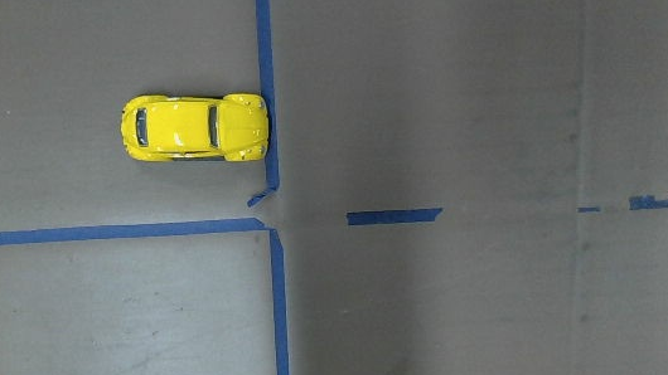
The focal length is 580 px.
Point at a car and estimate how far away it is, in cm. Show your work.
Position in the image: (163, 128)
Edges: (121, 127), (267, 127)
Size in the image = 267 - 121 = 146 px
True size: about 10.6 cm
Distance from the camera = focal length * true size / size in the image = 580 * 10.6 / 146 = 42.1 cm
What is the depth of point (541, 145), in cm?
45.4
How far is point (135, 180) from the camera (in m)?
0.45
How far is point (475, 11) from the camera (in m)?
0.43
